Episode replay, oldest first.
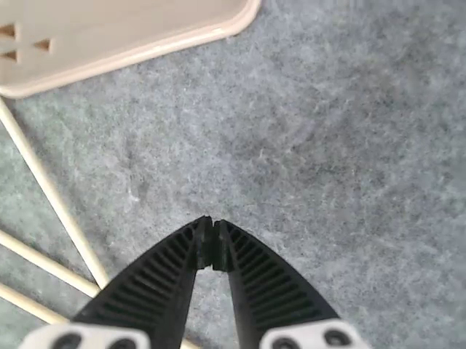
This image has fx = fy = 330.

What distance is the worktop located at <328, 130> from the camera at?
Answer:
approx. 138 millimetres
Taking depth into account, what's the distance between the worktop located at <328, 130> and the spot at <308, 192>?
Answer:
approx. 27 millimetres
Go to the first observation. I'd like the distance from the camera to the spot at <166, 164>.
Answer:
approx. 154 millimetres
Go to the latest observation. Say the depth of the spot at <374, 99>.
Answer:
approx. 133 millimetres
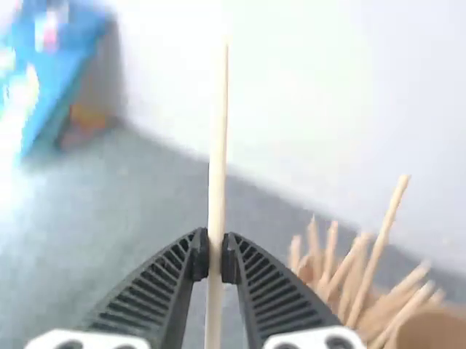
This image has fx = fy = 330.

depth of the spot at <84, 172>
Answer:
approx. 496 millimetres
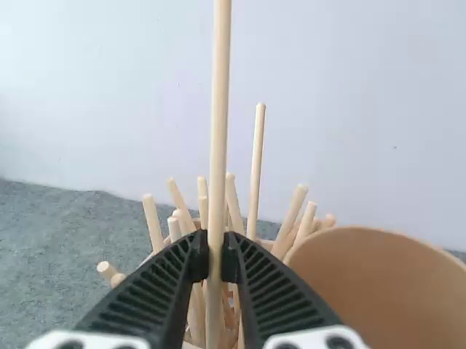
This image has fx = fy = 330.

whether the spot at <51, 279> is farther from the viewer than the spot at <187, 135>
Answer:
no
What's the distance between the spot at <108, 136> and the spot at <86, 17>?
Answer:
approx. 151 millimetres
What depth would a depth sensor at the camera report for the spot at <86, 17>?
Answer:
approx. 389 millimetres
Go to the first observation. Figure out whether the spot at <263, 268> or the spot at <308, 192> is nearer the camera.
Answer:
the spot at <263, 268>
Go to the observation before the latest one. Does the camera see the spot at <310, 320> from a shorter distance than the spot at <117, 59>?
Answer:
yes
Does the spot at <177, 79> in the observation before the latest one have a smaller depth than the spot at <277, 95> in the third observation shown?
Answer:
no
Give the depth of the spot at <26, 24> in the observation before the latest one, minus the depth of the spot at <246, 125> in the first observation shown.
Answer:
358 millimetres
